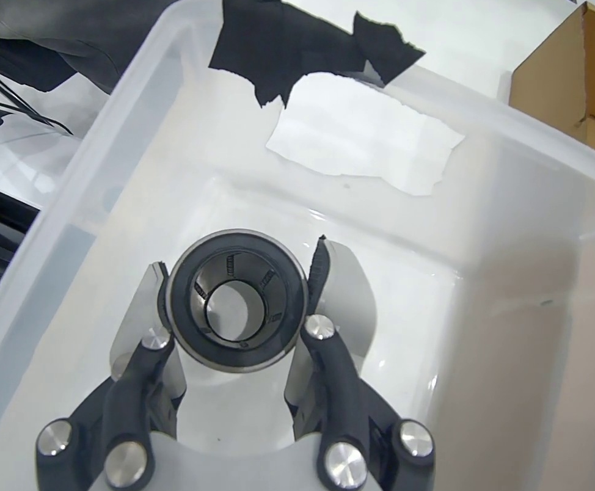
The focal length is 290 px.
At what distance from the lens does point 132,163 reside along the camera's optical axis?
0.097 m

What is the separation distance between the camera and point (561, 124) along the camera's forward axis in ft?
0.590

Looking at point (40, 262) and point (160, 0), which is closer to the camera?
point (40, 262)

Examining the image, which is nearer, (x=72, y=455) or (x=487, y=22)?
(x=72, y=455)

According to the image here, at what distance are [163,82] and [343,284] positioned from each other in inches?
3.75

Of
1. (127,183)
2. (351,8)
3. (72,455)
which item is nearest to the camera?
(72,455)

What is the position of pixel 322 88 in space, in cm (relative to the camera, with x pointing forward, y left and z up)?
(22.3, -1.7, 11.5)

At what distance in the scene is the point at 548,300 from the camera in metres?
0.140

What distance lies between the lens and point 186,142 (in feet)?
0.504

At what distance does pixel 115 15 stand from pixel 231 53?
0.289 metres

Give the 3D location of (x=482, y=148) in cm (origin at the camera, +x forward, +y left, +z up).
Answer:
(11.6, -6.7, 3.6)

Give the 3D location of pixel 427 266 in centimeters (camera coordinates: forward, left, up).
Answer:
(19.7, -8.2, -1.4)

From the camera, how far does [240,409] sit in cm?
15.3

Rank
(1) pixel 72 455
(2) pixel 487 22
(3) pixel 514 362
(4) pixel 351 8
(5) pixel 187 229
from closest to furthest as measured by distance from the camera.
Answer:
1. (1) pixel 72 455
2. (3) pixel 514 362
3. (5) pixel 187 229
4. (4) pixel 351 8
5. (2) pixel 487 22

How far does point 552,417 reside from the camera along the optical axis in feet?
0.376

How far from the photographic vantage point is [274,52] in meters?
0.106

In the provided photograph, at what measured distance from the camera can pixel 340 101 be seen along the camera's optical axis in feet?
0.732

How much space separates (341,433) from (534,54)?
0.986ft

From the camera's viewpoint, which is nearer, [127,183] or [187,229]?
[127,183]

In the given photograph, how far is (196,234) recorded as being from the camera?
17.4 centimetres

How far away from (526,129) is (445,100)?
30 mm

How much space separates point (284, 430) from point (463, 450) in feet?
0.293

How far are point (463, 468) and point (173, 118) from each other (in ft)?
0.683
